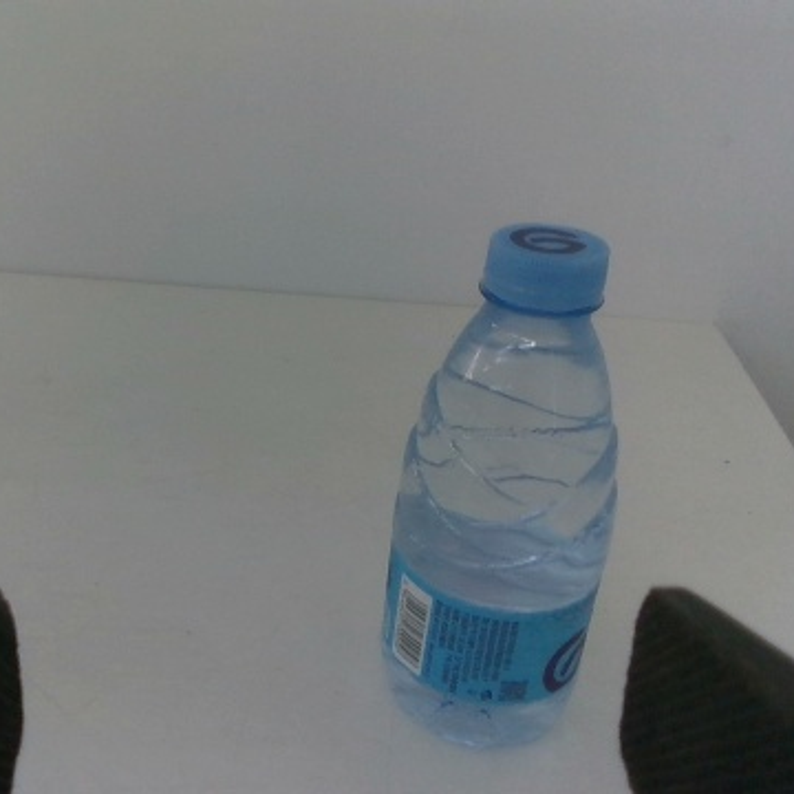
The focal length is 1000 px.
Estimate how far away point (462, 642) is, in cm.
28.8
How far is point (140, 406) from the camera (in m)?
0.496
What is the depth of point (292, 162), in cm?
59.6
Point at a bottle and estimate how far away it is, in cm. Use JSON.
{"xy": [503, 508], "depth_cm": 26.9}
